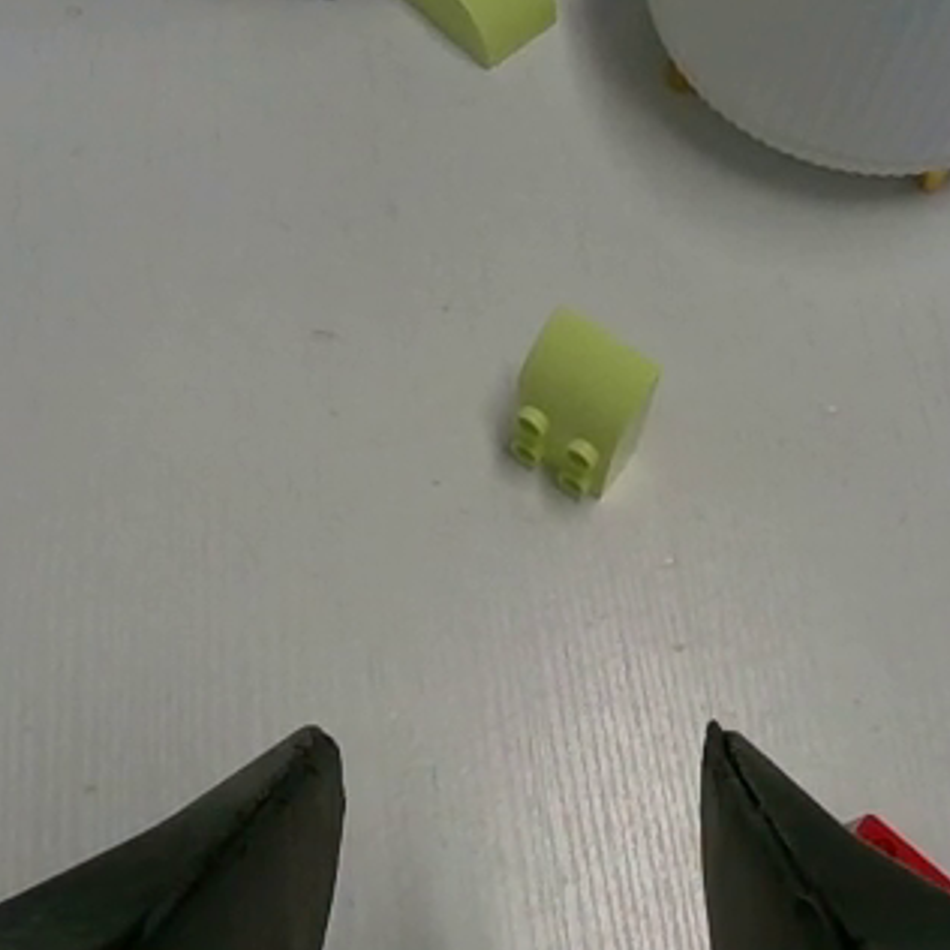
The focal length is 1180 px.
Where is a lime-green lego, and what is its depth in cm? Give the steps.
Location: (584, 392)
Edges: (521, 378), (637, 435)
Size in pixels = sqrt((637 - 521)^2 + (435 - 378)^2) = 129 px
Physical size ≈ 3.4 cm
Distance = focal length * physical size / size in pixels = 1180 * 3.4 / 129 = 31.1 cm
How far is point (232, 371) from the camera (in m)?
0.340
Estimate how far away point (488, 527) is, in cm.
33.2
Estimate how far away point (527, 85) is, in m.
0.382
